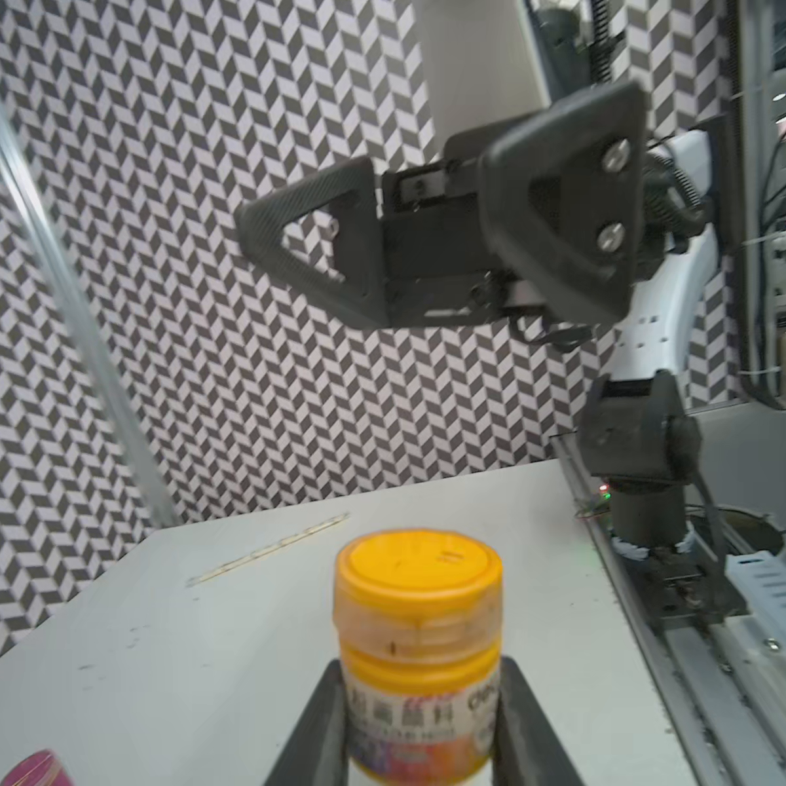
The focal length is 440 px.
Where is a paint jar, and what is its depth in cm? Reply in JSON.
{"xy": [419, 598], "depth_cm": 7.1}
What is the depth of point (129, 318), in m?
0.728
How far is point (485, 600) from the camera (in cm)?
7.4
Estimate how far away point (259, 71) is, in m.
0.600
